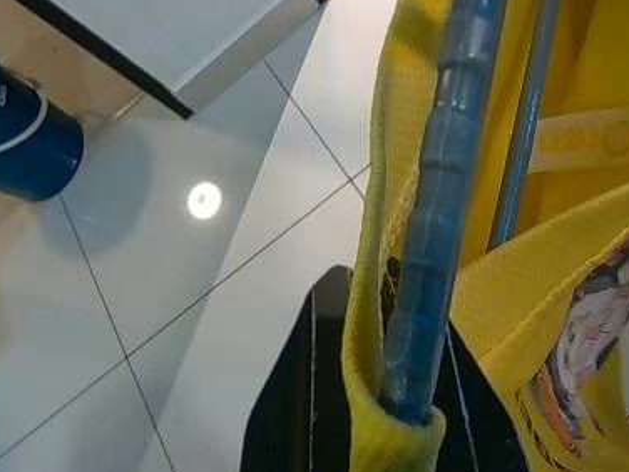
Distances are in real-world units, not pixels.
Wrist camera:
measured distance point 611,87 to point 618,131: 0.4 inches.
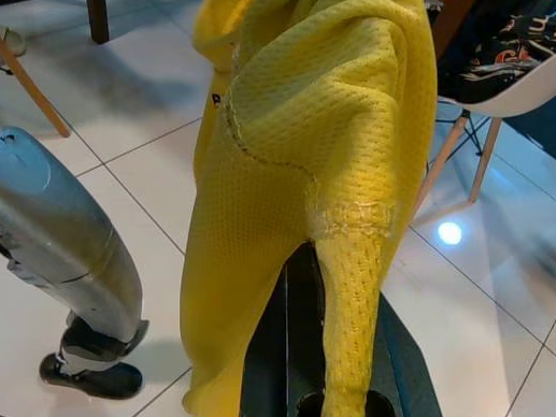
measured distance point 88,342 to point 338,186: 21.8 inches.
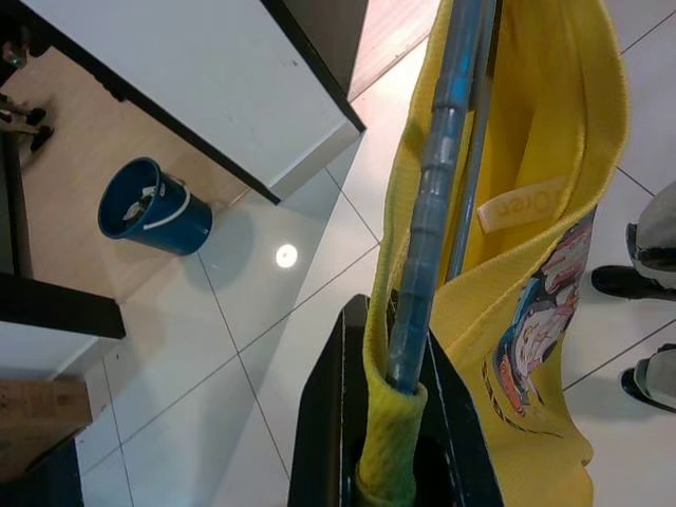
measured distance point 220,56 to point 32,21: 14.2 inches.
